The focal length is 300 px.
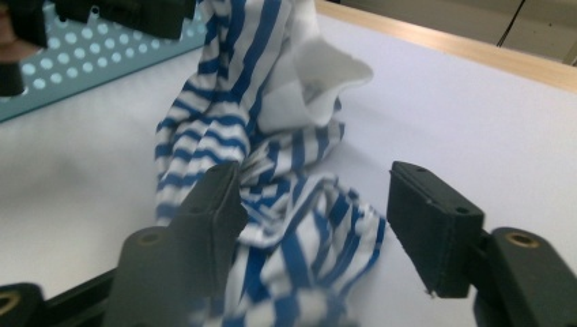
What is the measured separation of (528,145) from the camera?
219 millimetres

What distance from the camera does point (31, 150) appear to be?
0.837 feet

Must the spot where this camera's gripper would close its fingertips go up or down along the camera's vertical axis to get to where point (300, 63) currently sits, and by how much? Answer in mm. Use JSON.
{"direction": "up", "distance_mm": 69}

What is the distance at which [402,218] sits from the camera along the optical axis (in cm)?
8.8

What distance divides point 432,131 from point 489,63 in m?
0.191

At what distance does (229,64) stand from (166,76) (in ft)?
0.552

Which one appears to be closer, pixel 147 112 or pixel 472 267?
pixel 472 267

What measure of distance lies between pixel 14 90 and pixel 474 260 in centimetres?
26.5

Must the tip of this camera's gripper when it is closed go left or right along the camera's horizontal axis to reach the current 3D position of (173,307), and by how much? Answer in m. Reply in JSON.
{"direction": "left", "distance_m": 0.028}

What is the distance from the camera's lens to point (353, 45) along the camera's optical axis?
13.95 inches

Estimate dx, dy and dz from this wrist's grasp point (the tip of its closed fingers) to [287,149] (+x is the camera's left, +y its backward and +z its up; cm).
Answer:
(0.9, -9.3, 1.6)

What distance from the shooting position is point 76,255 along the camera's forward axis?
7.06 inches

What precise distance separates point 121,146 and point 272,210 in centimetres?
15.6

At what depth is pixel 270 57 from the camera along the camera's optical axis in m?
0.185

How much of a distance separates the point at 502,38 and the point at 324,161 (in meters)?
1.323

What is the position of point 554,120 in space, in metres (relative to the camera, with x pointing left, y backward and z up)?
(-0.215, -0.237, 0.034)

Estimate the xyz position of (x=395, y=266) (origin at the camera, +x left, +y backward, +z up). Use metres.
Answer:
(-0.059, -0.162, -0.057)

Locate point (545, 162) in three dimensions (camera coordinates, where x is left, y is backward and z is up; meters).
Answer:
(-0.180, -0.205, 0.000)

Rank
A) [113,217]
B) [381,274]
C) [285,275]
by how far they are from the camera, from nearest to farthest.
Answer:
[285,275] → [381,274] → [113,217]

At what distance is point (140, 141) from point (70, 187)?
6.2cm

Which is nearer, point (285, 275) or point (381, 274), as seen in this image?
point (285, 275)

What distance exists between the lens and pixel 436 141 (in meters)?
0.228

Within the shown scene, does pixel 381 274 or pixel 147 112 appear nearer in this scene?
pixel 381 274

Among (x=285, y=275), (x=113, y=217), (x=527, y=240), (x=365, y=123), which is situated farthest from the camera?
(x=365, y=123)

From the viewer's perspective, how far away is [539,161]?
20.7 cm

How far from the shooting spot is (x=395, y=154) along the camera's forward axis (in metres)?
0.220

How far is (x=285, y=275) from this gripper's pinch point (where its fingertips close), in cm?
5.0
